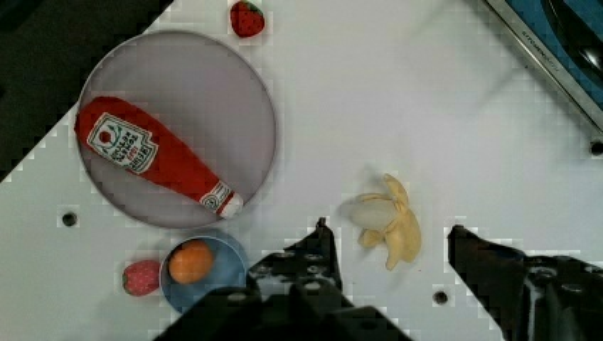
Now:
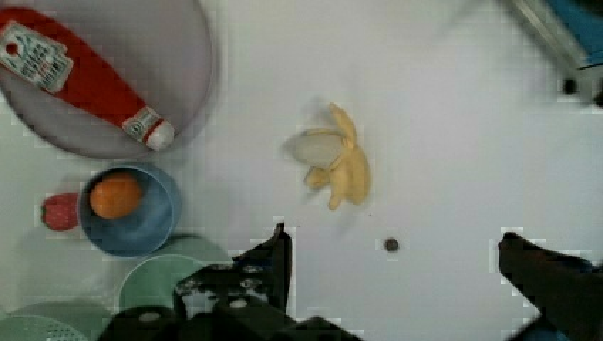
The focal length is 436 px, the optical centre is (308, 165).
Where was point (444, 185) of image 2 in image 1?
[349, 115]
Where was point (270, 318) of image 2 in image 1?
on the gripper
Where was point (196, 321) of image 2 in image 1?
on the gripper
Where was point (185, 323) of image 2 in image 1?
on the gripper
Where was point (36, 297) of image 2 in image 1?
out of view
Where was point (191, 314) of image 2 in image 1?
on the gripper
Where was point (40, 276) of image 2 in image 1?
out of view
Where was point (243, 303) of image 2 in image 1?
on the gripper
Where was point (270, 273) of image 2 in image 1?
on the gripper
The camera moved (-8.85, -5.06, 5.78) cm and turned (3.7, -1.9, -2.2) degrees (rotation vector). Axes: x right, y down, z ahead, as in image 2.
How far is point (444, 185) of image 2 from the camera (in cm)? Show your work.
Same point in image 1: (349, 115)
Lens distortion: small
With the camera's turn undone = (349, 115) rotated by (-3.7, 1.9, 2.2) degrees = (365, 145)
Parallax in x = 365 − 444 = -79 px
Pixels from centre = 365 − 308 = 57 px
Depth = (focal length × move right − pixels from centre × move ahead) / parallax = (436 × (-8.85) − 57 × 5.78) / (-79) = (-3858.6 − 329.46) / (-79) = -4188.06 / (-79) = 53.0 cm
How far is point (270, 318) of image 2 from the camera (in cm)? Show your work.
Same point in image 1: it moves with the camera, so can't triangulate
Depth by eye ≈ 9.5 cm
